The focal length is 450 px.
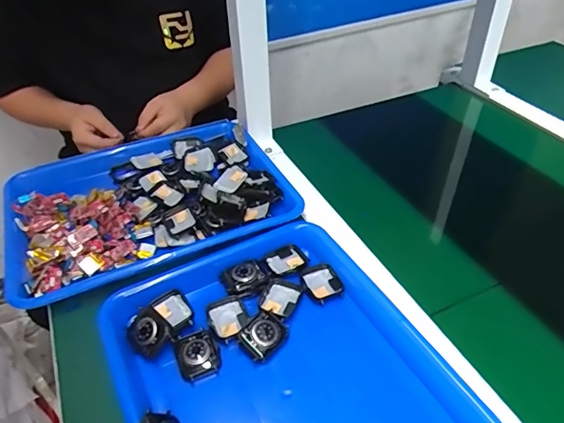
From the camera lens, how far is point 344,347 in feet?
1.39

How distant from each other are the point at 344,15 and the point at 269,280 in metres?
1.12

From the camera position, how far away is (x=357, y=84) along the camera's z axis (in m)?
1.47

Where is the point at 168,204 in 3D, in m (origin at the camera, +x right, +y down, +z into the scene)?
(-0.143, -0.009, 0.565)

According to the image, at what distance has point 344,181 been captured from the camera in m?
0.90

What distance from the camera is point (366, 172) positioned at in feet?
2.95

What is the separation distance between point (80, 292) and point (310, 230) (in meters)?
0.25

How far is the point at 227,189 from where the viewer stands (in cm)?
55.6

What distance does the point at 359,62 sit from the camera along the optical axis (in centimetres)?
139.9

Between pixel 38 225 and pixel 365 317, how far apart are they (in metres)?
0.39

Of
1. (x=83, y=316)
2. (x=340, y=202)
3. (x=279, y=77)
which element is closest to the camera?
(x=83, y=316)

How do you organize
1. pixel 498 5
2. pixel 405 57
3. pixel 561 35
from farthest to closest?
pixel 561 35 → pixel 405 57 → pixel 498 5

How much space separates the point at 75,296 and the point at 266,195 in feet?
0.78

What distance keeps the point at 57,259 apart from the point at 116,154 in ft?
0.69

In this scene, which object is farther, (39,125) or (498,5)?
(39,125)

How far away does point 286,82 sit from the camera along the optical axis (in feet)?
4.08

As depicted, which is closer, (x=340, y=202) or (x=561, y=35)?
(x=340, y=202)

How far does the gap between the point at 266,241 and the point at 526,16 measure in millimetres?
1631

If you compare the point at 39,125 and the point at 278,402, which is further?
the point at 39,125

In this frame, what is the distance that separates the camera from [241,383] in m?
0.39

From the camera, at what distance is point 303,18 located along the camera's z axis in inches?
49.95

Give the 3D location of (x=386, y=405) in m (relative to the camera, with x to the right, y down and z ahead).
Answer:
(0.090, 0.167, 0.383)

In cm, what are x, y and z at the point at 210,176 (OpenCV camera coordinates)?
(-9.6, -4.8, 60.4)
